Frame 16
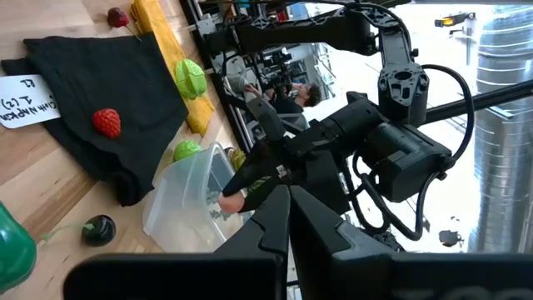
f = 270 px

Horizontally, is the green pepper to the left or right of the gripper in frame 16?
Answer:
Left.
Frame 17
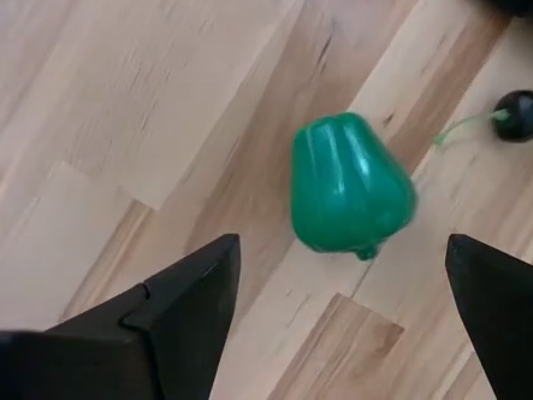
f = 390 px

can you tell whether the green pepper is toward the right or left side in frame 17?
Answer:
Right.
